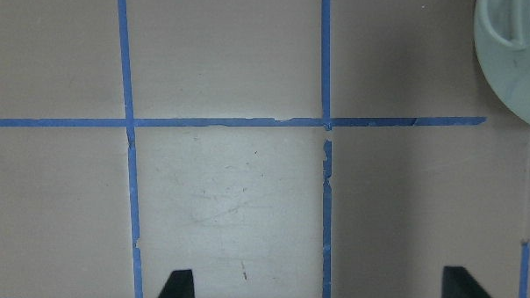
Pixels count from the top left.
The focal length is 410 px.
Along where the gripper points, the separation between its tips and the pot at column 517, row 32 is 199mm.
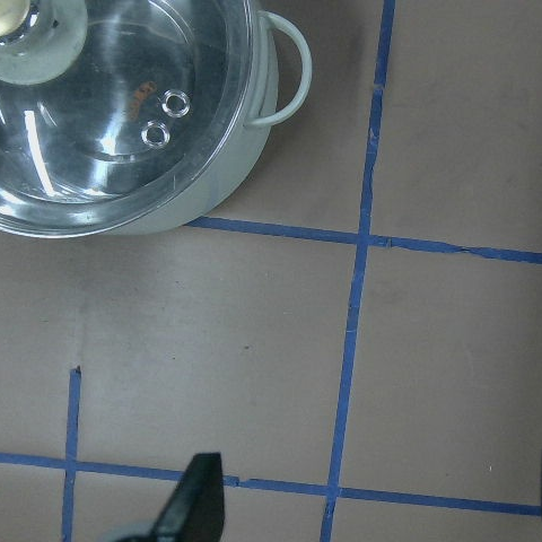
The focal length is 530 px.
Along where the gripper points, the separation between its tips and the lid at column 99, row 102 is 205mm.
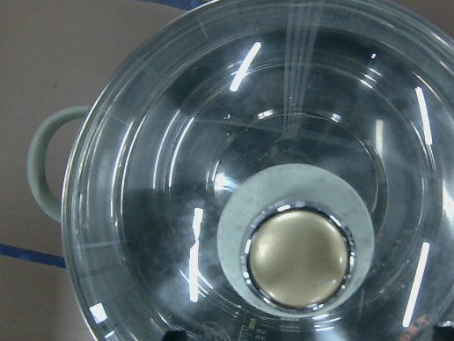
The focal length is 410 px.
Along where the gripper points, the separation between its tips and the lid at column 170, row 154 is 88mm.
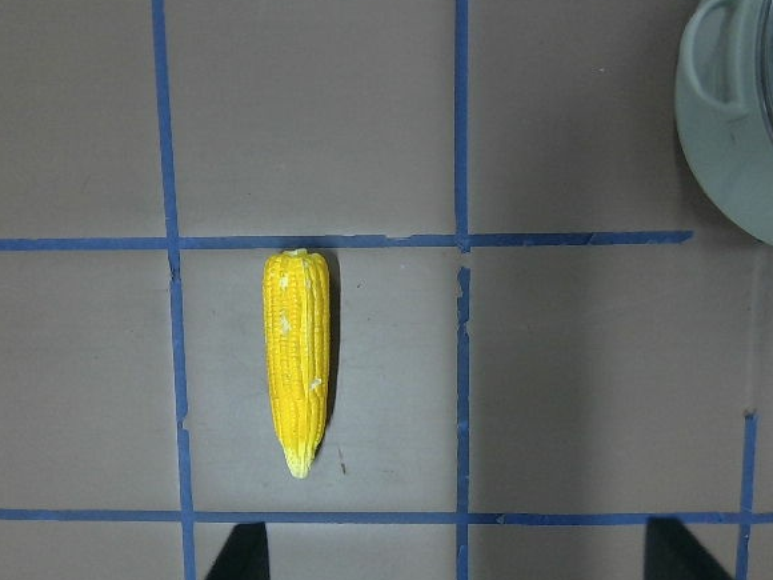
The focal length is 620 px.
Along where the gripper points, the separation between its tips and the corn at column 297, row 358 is 311mm.
